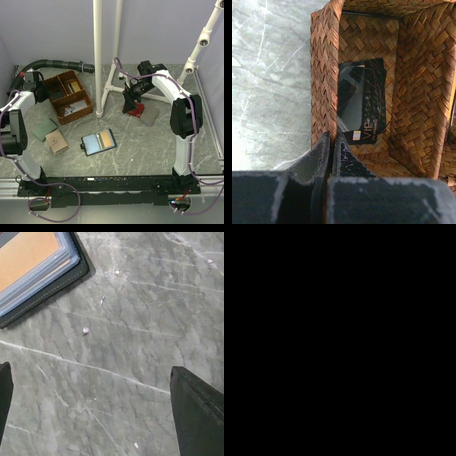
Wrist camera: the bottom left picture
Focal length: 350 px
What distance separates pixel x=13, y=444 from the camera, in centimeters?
33
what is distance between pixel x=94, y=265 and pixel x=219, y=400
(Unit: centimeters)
19
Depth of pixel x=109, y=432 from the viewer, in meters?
0.28
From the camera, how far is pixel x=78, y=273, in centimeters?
27
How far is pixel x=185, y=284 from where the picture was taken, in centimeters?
25
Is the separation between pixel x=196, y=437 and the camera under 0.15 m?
Yes.
